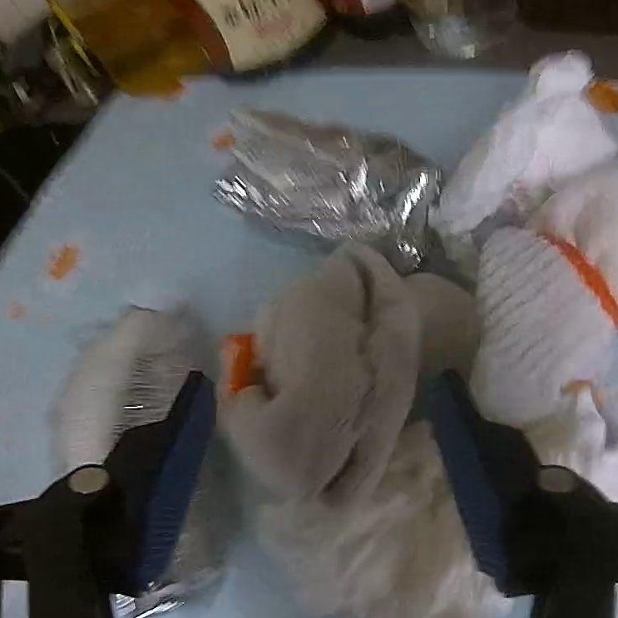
1. Can you estimate how wide the foil @ <333, 185> actually is?
1.8 inches.
2. Please tell me the depth of the foil @ <333, 185> as seen from the camera.
7.6 inches.
